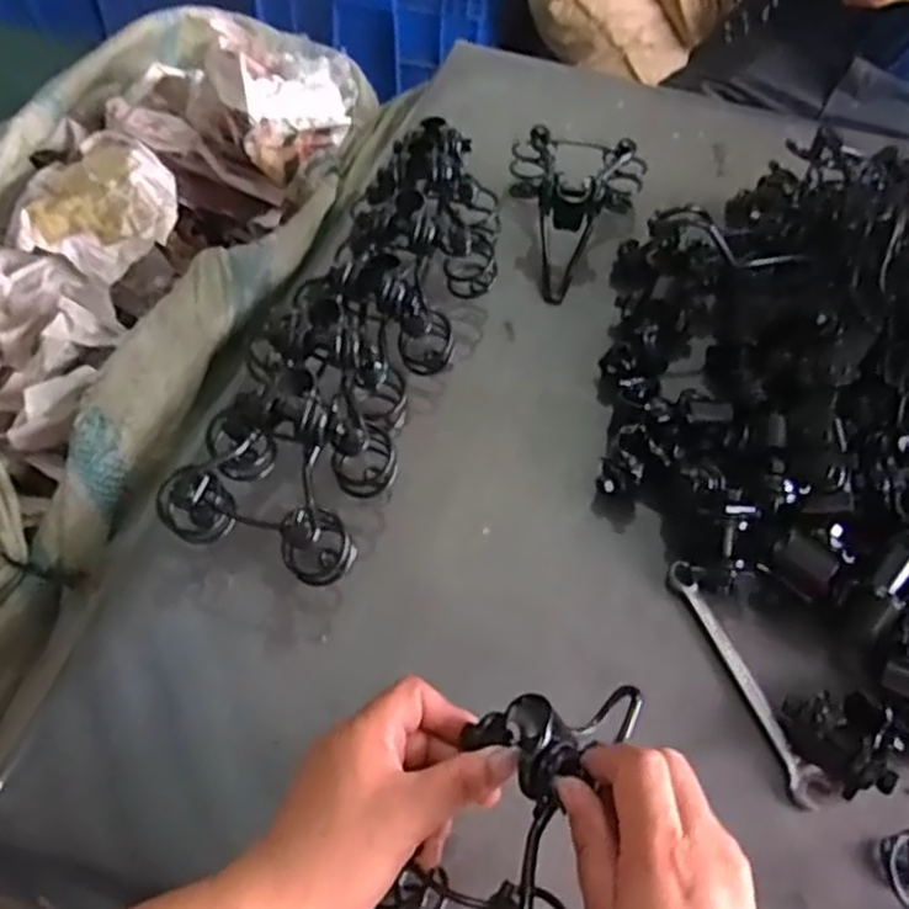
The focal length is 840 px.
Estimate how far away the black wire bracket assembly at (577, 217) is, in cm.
76.8
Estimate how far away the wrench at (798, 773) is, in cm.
54.3
